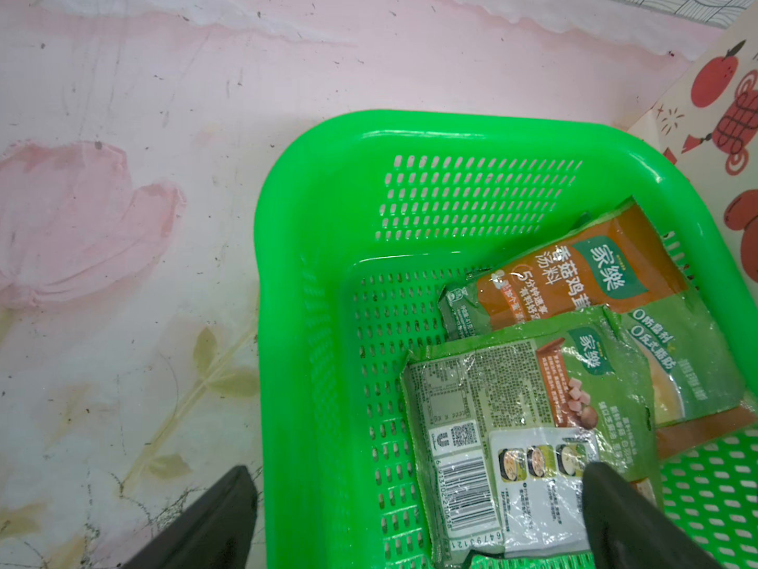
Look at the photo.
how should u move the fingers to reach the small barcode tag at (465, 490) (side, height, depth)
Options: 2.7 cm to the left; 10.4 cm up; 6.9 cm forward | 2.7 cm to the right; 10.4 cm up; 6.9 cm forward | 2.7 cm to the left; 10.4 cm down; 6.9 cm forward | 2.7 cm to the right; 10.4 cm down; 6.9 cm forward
2.7 cm to the right; 10.4 cm down; 6.9 cm forward
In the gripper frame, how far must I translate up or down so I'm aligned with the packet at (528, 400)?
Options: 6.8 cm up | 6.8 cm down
6.8 cm down
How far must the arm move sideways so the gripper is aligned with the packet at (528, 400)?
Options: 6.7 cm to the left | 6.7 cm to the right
6.7 cm to the right
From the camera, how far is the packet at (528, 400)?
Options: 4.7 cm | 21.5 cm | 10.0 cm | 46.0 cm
21.5 cm
